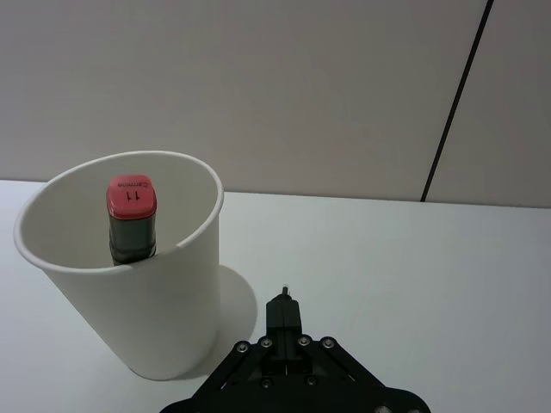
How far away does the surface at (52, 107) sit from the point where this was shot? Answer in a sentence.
It's roughly 30.2 cm from the lens.
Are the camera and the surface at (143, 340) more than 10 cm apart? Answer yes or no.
Yes.
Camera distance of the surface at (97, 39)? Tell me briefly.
26.5 cm or so.
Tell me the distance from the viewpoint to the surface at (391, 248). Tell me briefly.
27.9 cm or so.
